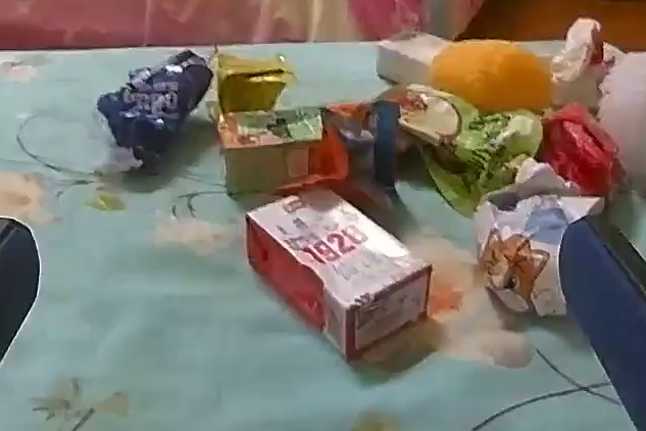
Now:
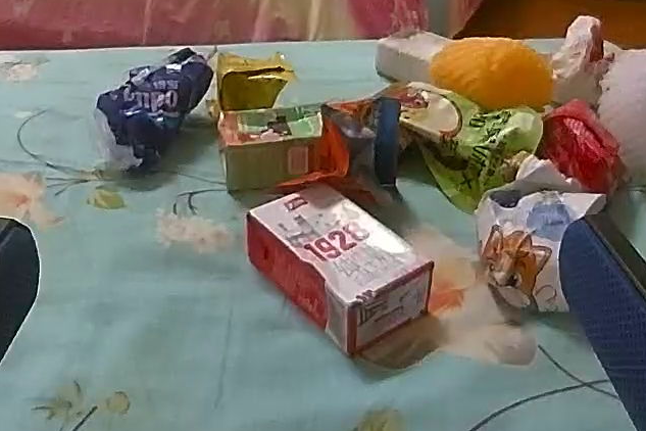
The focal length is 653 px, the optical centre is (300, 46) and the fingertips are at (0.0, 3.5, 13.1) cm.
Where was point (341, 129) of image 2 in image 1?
[340, 131]
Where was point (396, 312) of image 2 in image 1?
[394, 315]
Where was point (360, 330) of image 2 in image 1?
[359, 333]
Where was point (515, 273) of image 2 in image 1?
[514, 276]
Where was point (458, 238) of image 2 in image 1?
[457, 241]
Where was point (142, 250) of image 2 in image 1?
[141, 252]
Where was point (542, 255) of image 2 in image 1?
[540, 259]
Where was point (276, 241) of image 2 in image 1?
[275, 244]
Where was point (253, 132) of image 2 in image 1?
[253, 134]
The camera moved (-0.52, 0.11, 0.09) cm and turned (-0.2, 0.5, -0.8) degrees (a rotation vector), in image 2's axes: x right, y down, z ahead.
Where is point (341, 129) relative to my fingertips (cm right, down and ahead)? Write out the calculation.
In image 1: (340, 131)
Lens distortion: small
Corrected for the turn = (340, 131) rotated by (0.2, -0.5, 0.8) degrees = (333, 129)
Disparity in x = 333 - 341 = -8 px, too small to triangulate
Depth ≈ 37.5 cm
Right of the camera = (x - centre x) · depth / focal length = (341 - 300) · 37.5 / 653 = 2.4 cm
Down from the camera = (y - centre y) · depth / focal length = (129 - 46) · 37.5 / 653 = 4.8 cm
From the fingertips = (right, down, depth) - fingertips = (2.4, 4.8, 37.5) - (0.0, 3.5, 13.1) = (2.4, 1.3, 24.4) cm
Would closing now pinch that exact spot? no
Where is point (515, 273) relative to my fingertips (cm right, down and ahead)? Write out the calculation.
In image 1: (514, 276)
Lens distortion: too large to triangulate
Depth ≈ 27.1 cm
Right of the camera ≈ 9.7 cm
Down from the camera ≈ 10.2 cm
From the fingertips = (right, down, depth) - fingertips = (9.7, 10.2, 27.1) - (0.0, 3.5, 13.1) = (9.7, 6.7, 14.0) cm
Would closing now pinch that exact spot? no
